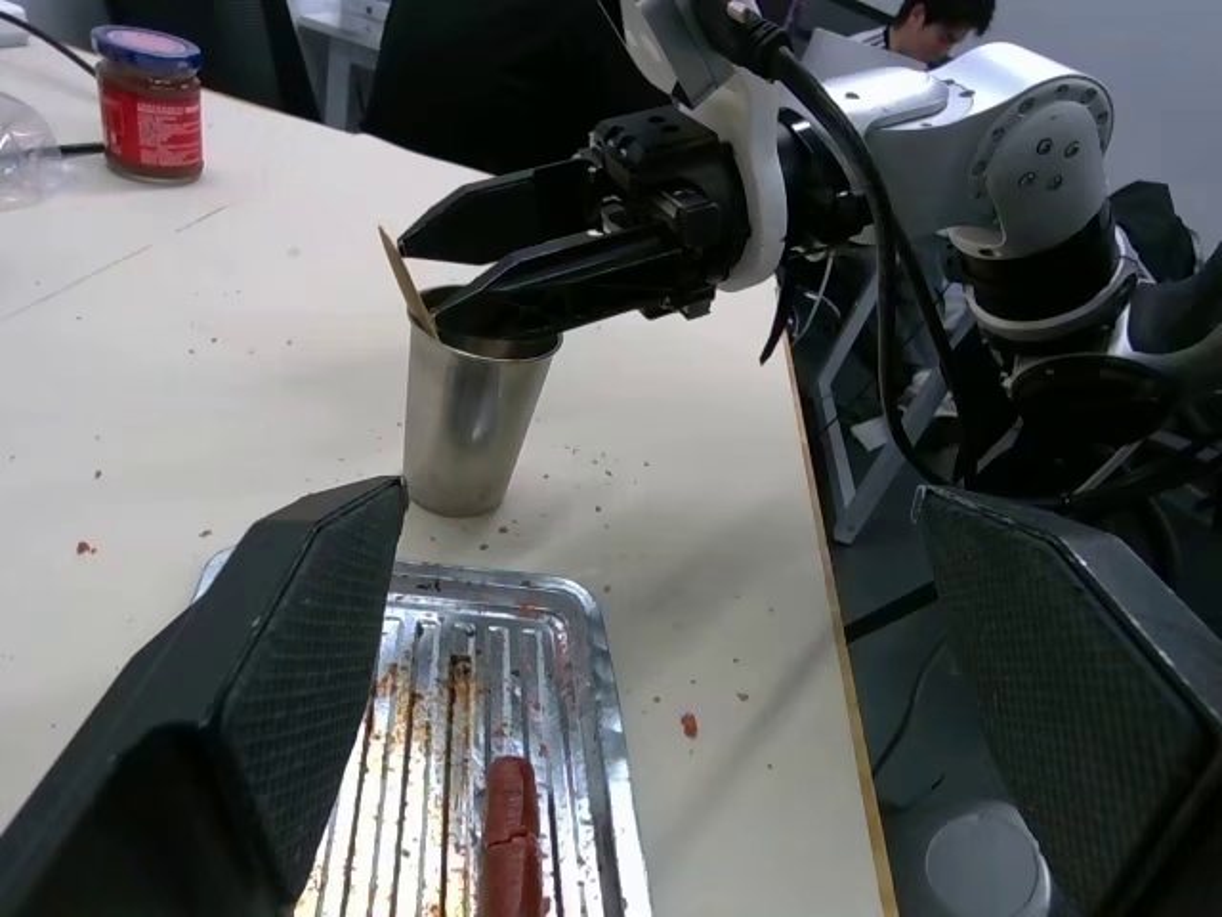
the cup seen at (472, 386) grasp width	0.05 meters
